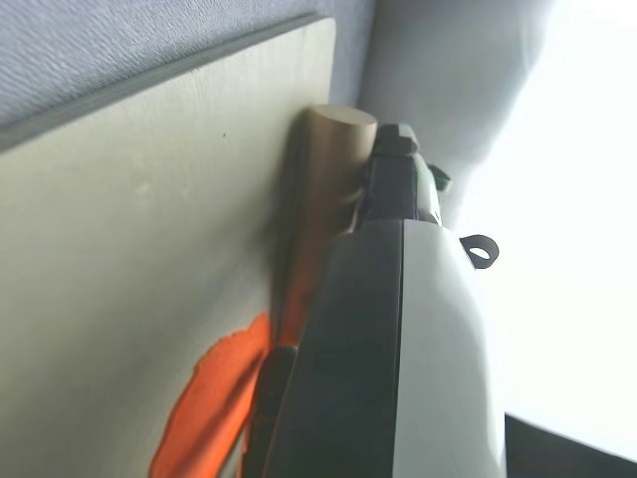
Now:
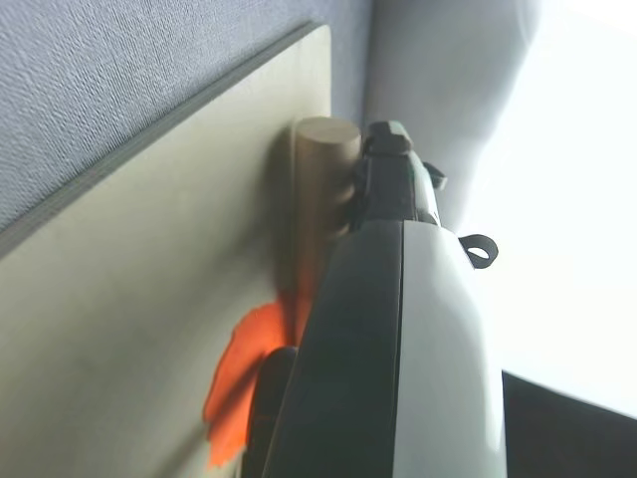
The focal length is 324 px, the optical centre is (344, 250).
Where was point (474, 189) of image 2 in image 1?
[462, 214]
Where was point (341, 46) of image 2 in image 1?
[342, 49]
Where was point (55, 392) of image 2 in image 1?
out of view
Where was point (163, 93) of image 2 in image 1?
[132, 47]
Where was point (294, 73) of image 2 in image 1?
[295, 62]
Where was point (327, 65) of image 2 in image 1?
[330, 63]
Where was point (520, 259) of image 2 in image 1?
[502, 288]
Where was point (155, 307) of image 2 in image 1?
[94, 339]
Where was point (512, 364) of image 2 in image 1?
hidden
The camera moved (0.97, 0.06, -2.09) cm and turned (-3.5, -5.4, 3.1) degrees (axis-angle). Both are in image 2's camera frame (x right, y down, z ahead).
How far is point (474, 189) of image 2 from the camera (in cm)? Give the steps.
Same point in image 1: (462, 214)
Lens distortion: small
Without the rotation = (462, 214) rotated by (3.5, 5.4, -3.1) degrees = (496, 184)
Shift in x = 496 - 474 = 22 px
Pixels from centre = 496 - 344 = 152 px
Depth = (focal length × move right - pixels from centre × move ahead) / shift = (324 × 0.97 - 152 × (-2.09)) / 22 = (314.28 - (-317.68)) / 22 = 631.96 / 22 = 28.7 cm
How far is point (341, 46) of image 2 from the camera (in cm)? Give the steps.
Same point in image 1: (342, 49)
Lens distortion: small
Without the rotation = (342, 49) rotated by (3.5, 5.4, -3.1) degrees = (361, 20)
Shift in y = 20 - 46 = -26 px
Pixels from centre = 20 - 250 = -230 px
Depth = (focal length × move down - pixels from centre × move ahead) / shift = (324 × 0.06 - (-230) × (-2.09)) / (-26) = (19.44 - 480.7) / (-26) = -461.26 / (-26) = 17.7 cm
